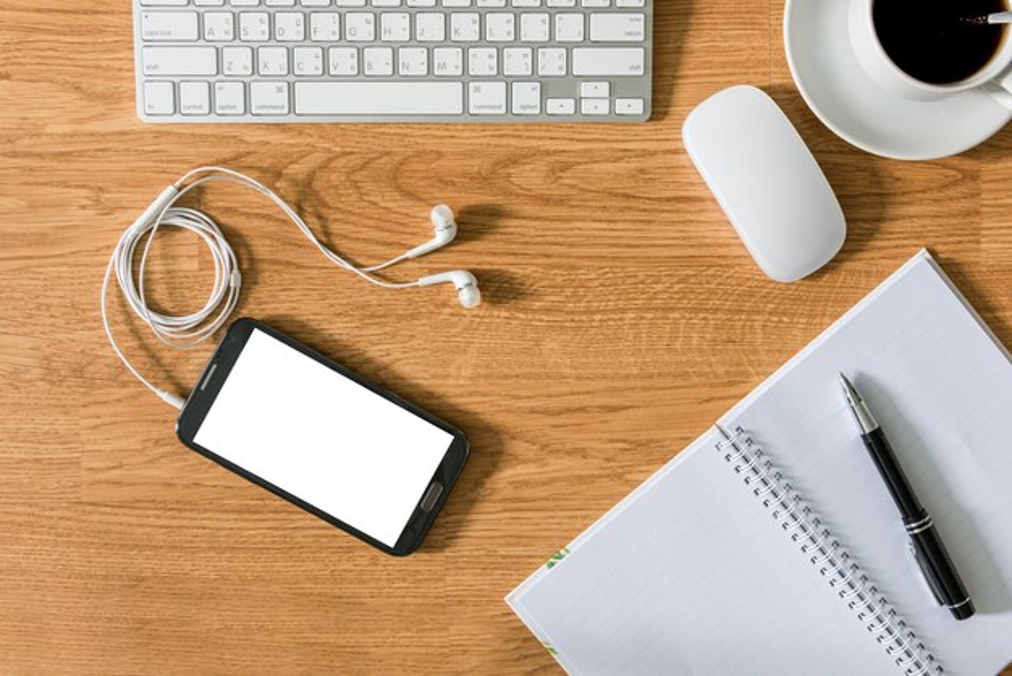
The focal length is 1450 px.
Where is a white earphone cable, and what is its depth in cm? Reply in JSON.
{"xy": [223, 267], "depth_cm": 82.7}
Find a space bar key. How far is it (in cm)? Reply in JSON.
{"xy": [379, 97], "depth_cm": 81.5}
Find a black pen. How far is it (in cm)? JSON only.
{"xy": [910, 513], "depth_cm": 81.8}
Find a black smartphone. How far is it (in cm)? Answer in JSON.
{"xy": [322, 439], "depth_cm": 82.9}
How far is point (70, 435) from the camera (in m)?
0.835
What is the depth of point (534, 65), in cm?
81.3
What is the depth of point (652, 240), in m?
0.833
